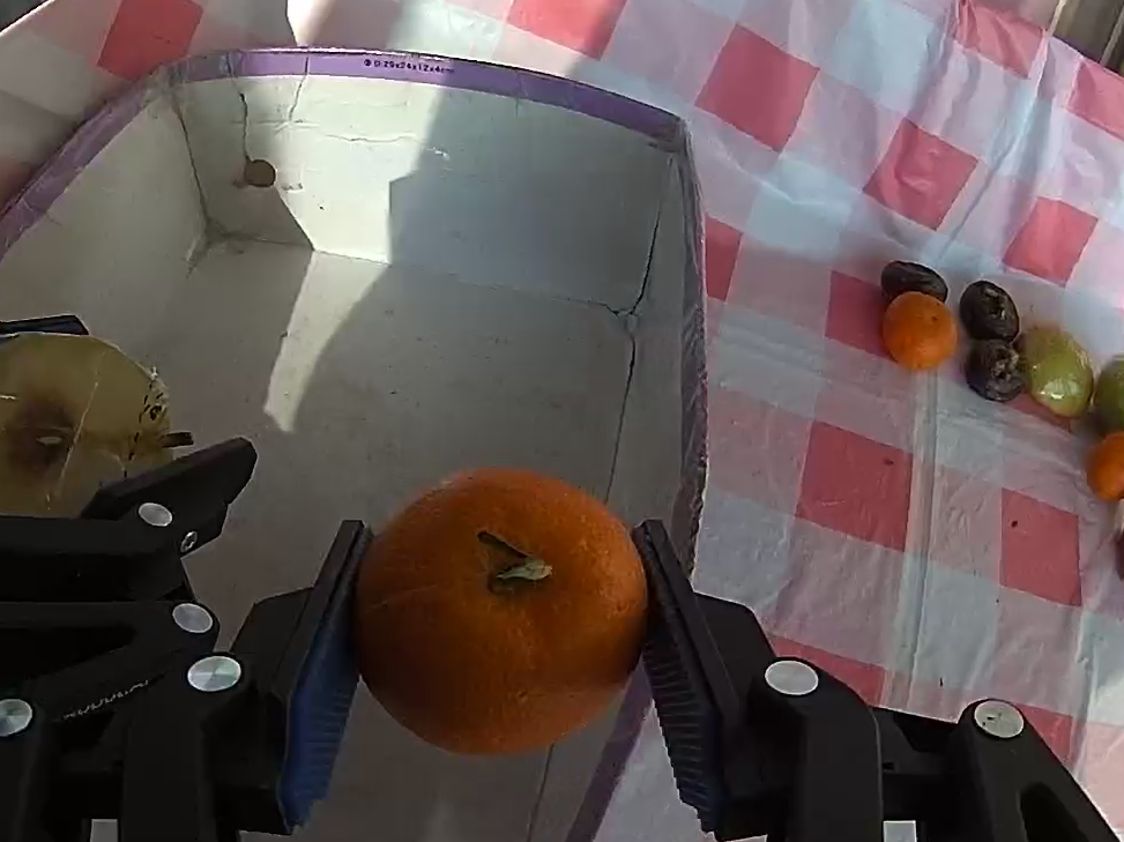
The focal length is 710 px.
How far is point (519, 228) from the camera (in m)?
0.33
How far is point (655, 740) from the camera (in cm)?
22.9
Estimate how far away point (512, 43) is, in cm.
36.6
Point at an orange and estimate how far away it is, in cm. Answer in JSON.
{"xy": [498, 602], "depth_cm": 8.8}
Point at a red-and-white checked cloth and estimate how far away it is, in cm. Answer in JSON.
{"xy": [915, 535], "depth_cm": 27.7}
